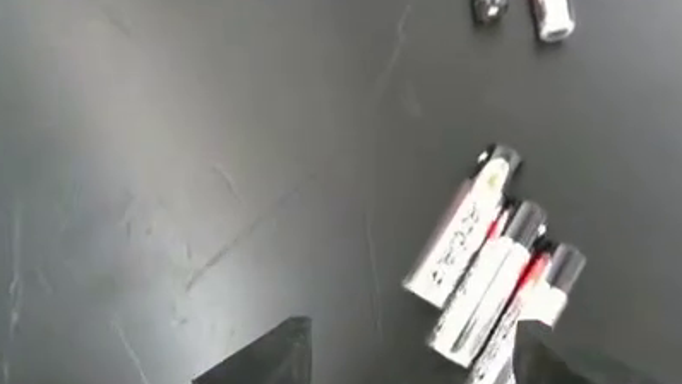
### Actual length of the silver-and-black battery at x=475, y=208, please.
5.7 cm

### So how far away from us is the silver-and-black battery at x=475, y=208 in this picture?
17.9 cm

### Grasp planning: width of the silver-and-black battery at x=475, y=208?
1.5 cm

